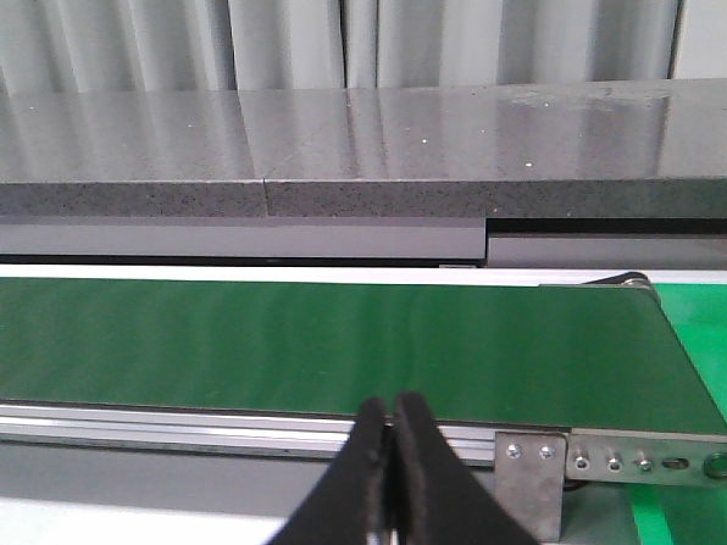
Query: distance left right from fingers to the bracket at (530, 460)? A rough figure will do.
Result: right 7 centimeters
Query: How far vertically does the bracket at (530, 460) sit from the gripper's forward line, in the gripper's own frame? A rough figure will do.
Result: down 11 centimeters
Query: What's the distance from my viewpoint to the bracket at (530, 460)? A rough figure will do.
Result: 29 centimeters
